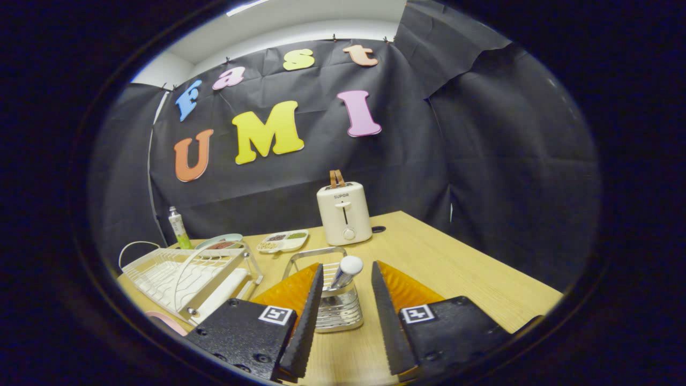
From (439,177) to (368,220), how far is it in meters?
0.516

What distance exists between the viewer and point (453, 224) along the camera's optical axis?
74.9 centimetres

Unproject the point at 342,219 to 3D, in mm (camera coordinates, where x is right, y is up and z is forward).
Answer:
(-12, -58, 399)

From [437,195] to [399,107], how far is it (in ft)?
1.676

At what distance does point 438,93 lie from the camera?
0.576 metres

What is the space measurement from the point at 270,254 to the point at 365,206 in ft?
0.992

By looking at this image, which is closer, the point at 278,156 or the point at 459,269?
the point at 459,269

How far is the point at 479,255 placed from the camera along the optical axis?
23.4cm

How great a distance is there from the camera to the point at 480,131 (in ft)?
1.449

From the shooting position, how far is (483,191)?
0.520 meters

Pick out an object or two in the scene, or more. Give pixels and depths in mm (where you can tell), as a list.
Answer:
- spoon [347, 271]
- metal basket [332, 305]: 141 mm

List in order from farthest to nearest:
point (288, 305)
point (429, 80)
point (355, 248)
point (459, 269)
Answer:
point (429, 80), point (355, 248), point (459, 269), point (288, 305)

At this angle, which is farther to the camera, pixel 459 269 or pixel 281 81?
pixel 281 81

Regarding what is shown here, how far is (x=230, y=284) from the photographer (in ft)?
0.813

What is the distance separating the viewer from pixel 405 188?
72.5 centimetres

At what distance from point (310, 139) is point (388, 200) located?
0.442 meters

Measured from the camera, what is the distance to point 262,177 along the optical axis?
0.665m

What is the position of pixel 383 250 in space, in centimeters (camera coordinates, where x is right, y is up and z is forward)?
(7.9, -13.5, 36.4)
